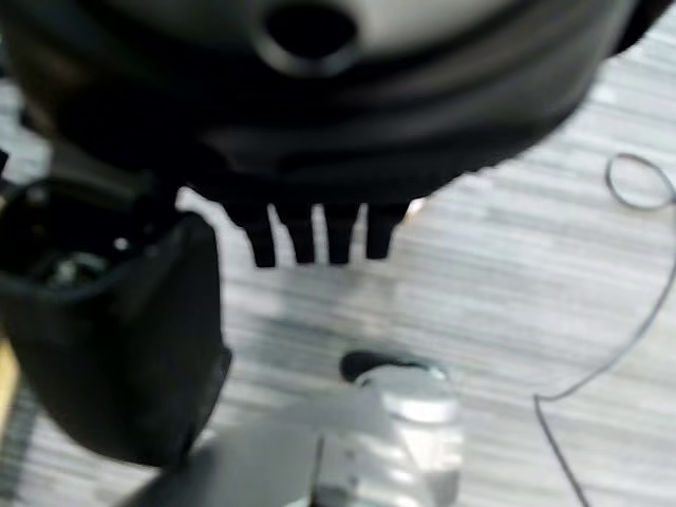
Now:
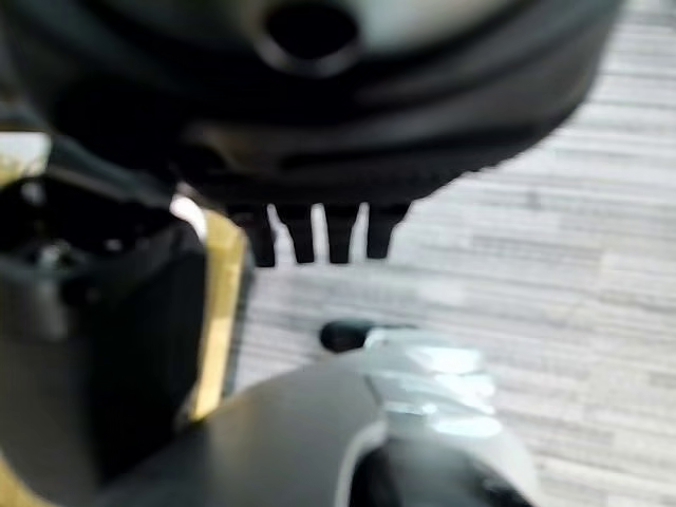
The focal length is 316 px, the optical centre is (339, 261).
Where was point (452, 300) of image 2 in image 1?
[269, 316]
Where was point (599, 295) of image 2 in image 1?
[391, 319]
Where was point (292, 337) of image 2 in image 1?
hidden
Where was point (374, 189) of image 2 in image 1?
on the gripper
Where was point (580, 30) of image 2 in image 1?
on the gripper
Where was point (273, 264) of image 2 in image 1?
on the gripper
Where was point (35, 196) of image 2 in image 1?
on the gripper
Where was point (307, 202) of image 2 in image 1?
on the gripper
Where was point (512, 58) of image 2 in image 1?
on the gripper
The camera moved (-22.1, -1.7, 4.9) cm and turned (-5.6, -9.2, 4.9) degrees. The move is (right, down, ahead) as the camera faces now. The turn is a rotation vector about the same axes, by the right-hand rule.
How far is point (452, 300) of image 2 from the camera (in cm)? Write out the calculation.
Same point in image 1: (269, 316)
Lens distortion: small
With the camera's turn undone = (269, 316) rotated by (5.6, 9.2, -4.9) degrees = (325, 287)
Parallax in x = 325 - 452 = -127 px
Pixels from centre = 325 - 339 = -14 px
Depth = (focal length * move right - pixels from centre * move ahead) / parallax = (316 * (-22.1) - (-14) * 4.9) / (-127) = (-6983.6 - (-68.6)) / (-127) = -6915 / (-127) = 54.4 cm
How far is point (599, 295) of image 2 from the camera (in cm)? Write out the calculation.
Same point in image 1: (391, 319)
Lens distortion: small
With the camera's turn undone = (391, 319) rotated by (5.6, 9.2, -4.9) degrees = (448, 282)
Parallax in x = 448 - 599 = -151 px
Pixels from centre = 448 - 339 = 109 px
Depth = (focal length * move right - pixels from centre * move ahead) / parallax = (316 * (-22.1) - 109 * 4.9) / (-151) = (-6983.6 - 534.1) / (-151) = -7517.7 / (-151) = 49.8 cm
